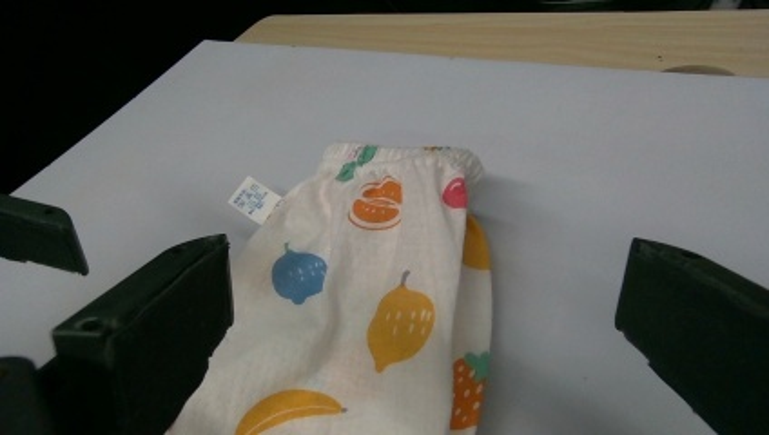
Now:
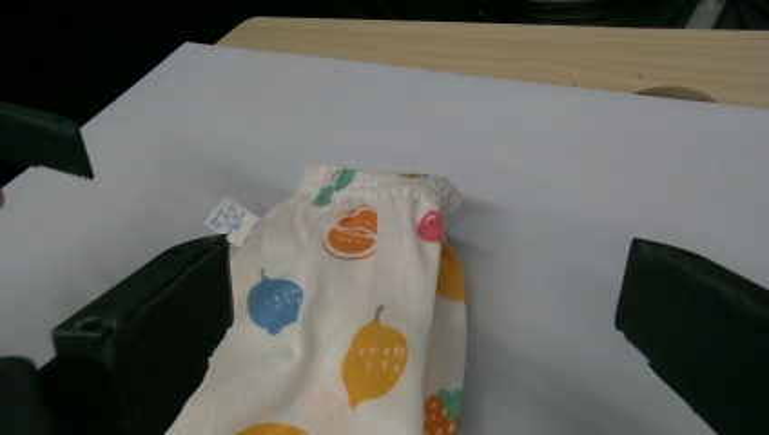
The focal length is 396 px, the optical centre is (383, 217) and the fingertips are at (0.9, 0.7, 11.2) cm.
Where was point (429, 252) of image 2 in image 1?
[454, 218]
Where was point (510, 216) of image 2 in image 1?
[533, 192]
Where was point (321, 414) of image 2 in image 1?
[347, 380]
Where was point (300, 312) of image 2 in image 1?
[324, 283]
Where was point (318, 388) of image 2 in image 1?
[343, 356]
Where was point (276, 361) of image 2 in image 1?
[302, 329]
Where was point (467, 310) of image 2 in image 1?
[492, 278]
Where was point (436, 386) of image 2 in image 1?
[462, 350]
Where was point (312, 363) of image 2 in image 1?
[337, 331]
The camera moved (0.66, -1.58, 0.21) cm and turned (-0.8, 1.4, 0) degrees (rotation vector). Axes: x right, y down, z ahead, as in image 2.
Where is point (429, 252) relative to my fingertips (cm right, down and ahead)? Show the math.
Same point in image 1: (454, 218)
Lens distortion: small
Without the rotation = (454, 218) rotated by (0.8, -1.4, 0) degrees = (444, 212)
Parallax in y = 212 − 252 = -40 px
Pixels from centre = 212 − 217 = -5 px
Depth = (focal length × move down − pixels from centre × move ahead) ÷ parallax = (396 × (-1.58) − (-5) × 0.21) ÷ (-40) = (-625.68 − (-1.05)) ÷ (-40) = -624.63 ÷ (-40) = 15.6 cm
Right of the camera = (x − centre x) × depth ÷ focal length = (429 − 383) × 15.6 ÷ 396 = 1.8 cm
Down from the camera = (y − centre y) × depth ÷ focal length = (252 − 217) × 15.6 ÷ 396 = 1.4 cm
From the fingertips = (right, down, depth) − fingertips = (1.8, 1.4, 15.6) − (0.9, 0.7, 11.2) = (0.9, 0.7, 4.4) cm
Between the fingers? no
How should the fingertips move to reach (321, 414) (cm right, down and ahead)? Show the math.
Same point in image 1: (347, 380)
Lens distortion: small
Without the rotation = (347, 380) rotated by (0.8, -1.4, 0) degrees = (337, 374)
Parallax in y = 374 − 414 = -40 px
Pixels from centre = 374 − 217 = 157 px
Depth = (focal length × move down − pixels from centre × move ahead) ÷ parallax = (396 × (-1.58) − 157 × 0.21) ÷ (-40) = (-625.68 − 32.97) ÷ (-40) = -658.65 ÷ (-40) = 16.5 cm
Right of the camera = (x − centre x) × depth ÷ focal length = (321 − 383) × 16.5 ÷ 396 = -2.6 cm
Down from the camera = (y − centre y) × depth ÷ focal length = (414 − 217) × 16.5 ÷ 396 = 8.2 cm
From the fingertips = (right, down, depth) − fingertips = (-2.6, 8.2, 16.5) − (0.9, 0.7, 11.2) = (-3.5, 7.5, 5.3) cm
Between the fingers? no
